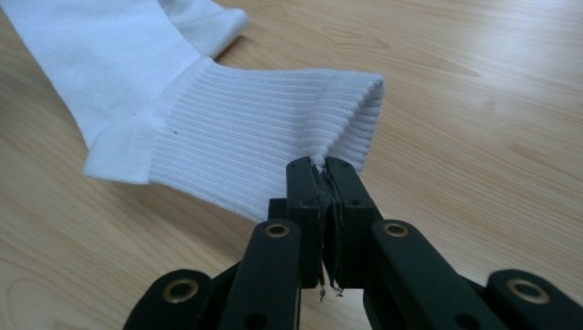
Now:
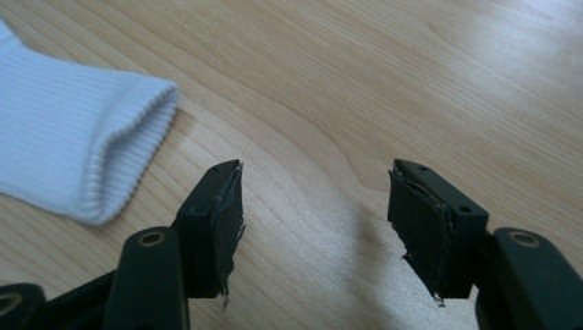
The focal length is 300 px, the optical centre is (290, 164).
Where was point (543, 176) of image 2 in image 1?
[473, 210]
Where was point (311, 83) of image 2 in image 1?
hidden
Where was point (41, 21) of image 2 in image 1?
hidden
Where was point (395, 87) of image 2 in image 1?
hidden
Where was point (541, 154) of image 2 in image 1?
[471, 192]
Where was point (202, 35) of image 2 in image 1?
hidden
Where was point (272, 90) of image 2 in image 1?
hidden
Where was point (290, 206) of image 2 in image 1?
hidden
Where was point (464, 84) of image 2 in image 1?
[409, 140]
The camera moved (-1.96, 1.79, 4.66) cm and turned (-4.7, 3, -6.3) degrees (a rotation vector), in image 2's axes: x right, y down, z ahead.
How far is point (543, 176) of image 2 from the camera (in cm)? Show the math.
In image 1: (473, 210)
Lens distortion: small
Corrected for the turn = (473, 210) rotated by (4.7, -3, 6.3) degrees = (446, 202)
Parallax in x = 446 - 543 = -97 px
Pixels from centre = 446 - 290 = 156 px
Depth = (focal length · move right - pixels from centre · move ahead) / parallax = (300 · (-1.96) - 156 · 4.66) / (-97) = (-588 - 726.96) / (-97) = -1314.96 / (-97) = 13.6 cm
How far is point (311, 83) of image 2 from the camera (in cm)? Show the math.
In image 1: hidden, so can't triangulate
Depth ≈ 15.5 cm
